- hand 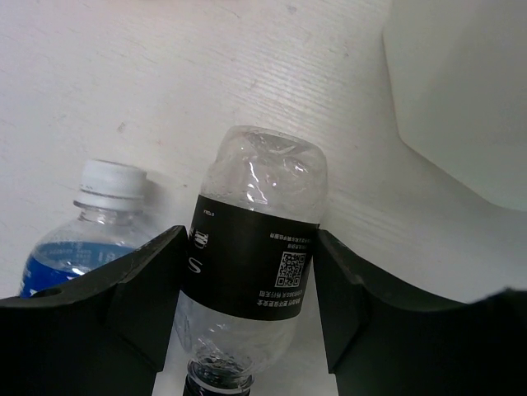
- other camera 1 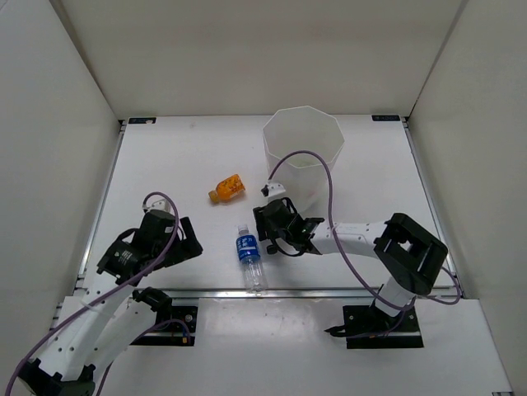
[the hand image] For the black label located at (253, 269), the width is 5 cm.
